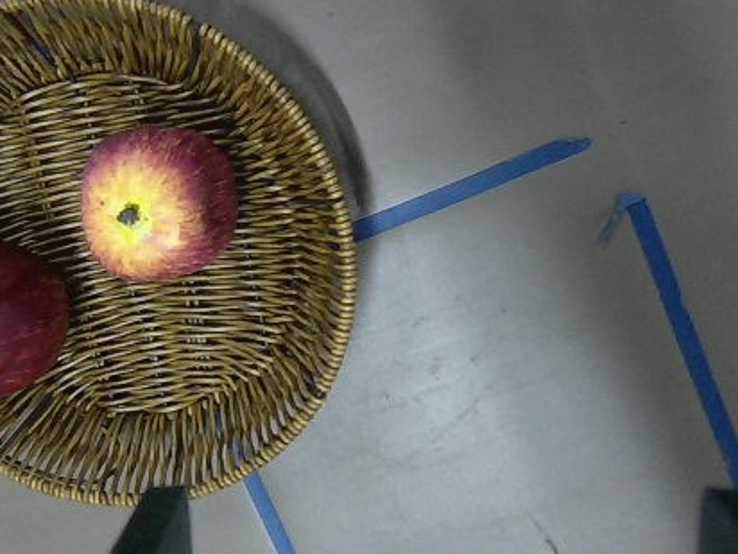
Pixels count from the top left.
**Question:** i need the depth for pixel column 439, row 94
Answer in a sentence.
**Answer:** The distance from the camera to pixel column 439, row 94 is 39.0 cm.

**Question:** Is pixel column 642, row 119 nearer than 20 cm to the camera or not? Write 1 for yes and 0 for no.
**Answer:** 0

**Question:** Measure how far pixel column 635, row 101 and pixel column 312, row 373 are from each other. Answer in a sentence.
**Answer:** The 3D distance between pixel column 635, row 101 and pixel column 312, row 373 comes to 19.7 cm.

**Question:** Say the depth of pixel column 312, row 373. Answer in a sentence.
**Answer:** Pixel column 312, row 373 is at a depth of 40.3 cm.

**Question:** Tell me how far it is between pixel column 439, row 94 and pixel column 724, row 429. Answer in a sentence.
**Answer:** Measured in 3D, the distance from pixel column 439, row 94 to pixel column 724, row 429 is 21.7 cm.

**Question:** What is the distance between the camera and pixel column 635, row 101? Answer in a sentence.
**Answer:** Along the camera's viewing axis, pixel column 635, row 101 is 38.0 cm out.

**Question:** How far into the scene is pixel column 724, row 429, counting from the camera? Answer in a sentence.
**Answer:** From where the picture was taken, pixel column 724, row 429 is about 41.8 cm away.

